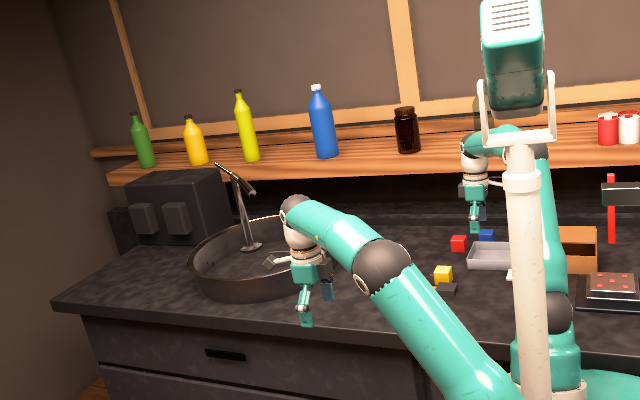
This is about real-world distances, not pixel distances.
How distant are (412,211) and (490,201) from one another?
1.053 ft

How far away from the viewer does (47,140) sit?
2890 mm

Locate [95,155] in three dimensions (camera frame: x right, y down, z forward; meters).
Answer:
(-1.246, -0.247, 3.093)

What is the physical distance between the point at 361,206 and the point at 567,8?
1.127 m

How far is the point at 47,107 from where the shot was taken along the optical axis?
2.893 meters

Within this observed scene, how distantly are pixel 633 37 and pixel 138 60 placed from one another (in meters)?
2.181

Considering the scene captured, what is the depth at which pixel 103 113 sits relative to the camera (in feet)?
9.959

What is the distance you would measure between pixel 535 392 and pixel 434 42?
1.518m

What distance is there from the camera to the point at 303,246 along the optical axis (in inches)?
43.51

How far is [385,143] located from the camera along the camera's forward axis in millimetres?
2205

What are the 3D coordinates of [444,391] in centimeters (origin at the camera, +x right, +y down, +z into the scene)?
(18.4, 28.3, 82.3)

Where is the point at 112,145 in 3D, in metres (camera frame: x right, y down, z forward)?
(-1.152, -0.303, 3.094)

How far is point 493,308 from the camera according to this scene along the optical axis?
4.817ft

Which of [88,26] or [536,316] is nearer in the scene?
[536,316]

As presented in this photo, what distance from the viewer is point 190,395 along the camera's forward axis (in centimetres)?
198.6

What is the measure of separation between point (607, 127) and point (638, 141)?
0.098 metres

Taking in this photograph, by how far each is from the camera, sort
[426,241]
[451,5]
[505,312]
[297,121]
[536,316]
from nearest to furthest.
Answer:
1. [536,316]
2. [505,312]
3. [426,241]
4. [451,5]
5. [297,121]

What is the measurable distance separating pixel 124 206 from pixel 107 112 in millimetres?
554

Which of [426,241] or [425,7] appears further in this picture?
[425,7]

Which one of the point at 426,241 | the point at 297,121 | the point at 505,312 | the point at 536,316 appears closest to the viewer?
the point at 536,316

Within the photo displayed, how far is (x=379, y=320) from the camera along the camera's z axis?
1513 millimetres

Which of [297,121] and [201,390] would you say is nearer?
[201,390]

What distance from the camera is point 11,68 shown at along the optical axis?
8.925ft
